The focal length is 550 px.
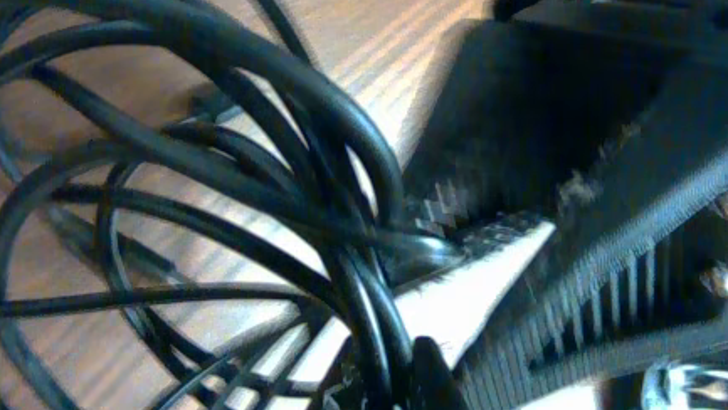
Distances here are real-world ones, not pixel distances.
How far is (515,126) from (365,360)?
70 mm

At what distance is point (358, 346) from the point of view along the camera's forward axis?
85 mm

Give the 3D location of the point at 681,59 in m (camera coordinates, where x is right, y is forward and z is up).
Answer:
(0.061, 0.099, 0.028)

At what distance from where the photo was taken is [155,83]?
0.662 ft

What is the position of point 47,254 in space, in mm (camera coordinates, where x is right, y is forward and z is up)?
(-99, 179, -15)

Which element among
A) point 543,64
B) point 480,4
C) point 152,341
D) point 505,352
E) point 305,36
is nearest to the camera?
point 505,352

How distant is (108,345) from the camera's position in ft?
0.61

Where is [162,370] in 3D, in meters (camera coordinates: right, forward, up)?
(-0.070, 0.199, -0.057)

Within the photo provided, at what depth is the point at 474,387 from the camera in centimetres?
9.5

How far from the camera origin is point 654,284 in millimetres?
107

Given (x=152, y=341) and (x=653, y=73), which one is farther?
(x=152, y=341)

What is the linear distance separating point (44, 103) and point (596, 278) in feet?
0.55

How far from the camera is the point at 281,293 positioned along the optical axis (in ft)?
0.75

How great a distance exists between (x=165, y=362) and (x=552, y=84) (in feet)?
0.51

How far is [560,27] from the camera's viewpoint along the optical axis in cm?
12.3

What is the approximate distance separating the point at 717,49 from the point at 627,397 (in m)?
0.41

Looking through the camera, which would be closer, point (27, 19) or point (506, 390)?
point (506, 390)

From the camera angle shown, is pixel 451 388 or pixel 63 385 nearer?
pixel 451 388

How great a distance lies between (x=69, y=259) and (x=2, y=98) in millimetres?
54

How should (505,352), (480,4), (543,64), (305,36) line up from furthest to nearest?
(480,4), (305,36), (543,64), (505,352)

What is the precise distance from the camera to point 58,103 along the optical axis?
17.8 cm

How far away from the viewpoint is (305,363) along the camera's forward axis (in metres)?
0.23

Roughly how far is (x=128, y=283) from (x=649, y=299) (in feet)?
0.53
